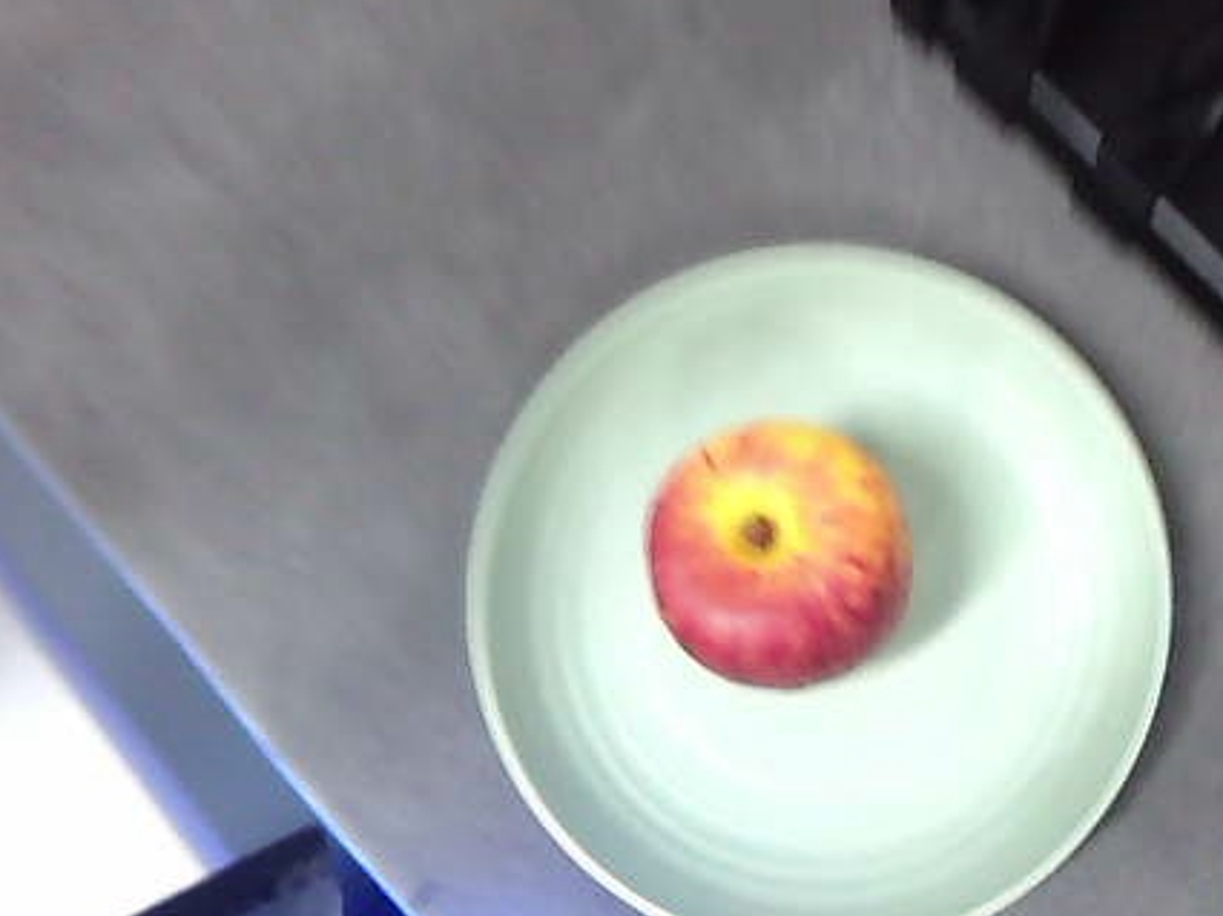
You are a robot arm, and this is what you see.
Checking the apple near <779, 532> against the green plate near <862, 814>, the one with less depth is the apple.
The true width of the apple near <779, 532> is 2.6 inches.
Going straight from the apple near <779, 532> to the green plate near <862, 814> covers 3.9 inches.
